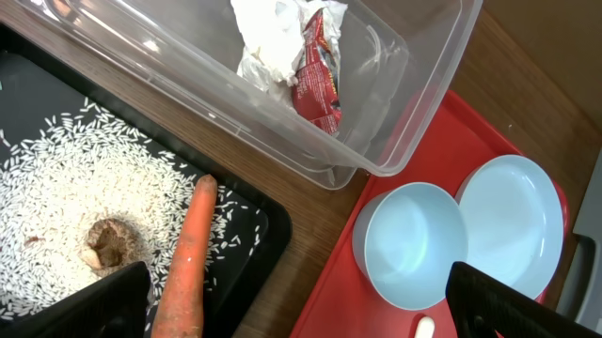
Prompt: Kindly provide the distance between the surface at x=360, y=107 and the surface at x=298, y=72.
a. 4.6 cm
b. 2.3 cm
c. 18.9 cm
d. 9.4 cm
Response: d. 9.4 cm

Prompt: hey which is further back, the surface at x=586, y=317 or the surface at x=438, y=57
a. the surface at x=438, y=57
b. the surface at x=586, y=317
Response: b. the surface at x=586, y=317

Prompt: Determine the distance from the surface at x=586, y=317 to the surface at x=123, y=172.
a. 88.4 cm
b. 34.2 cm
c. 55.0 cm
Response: c. 55.0 cm

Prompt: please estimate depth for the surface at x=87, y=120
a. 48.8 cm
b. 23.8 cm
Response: b. 23.8 cm

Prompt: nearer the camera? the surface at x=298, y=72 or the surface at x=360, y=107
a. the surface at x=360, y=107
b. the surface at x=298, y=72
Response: b. the surface at x=298, y=72

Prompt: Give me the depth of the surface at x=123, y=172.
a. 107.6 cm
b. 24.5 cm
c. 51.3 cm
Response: b. 24.5 cm

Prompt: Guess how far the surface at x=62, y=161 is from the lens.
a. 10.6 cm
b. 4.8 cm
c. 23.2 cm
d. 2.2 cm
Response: c. 23.2 cm

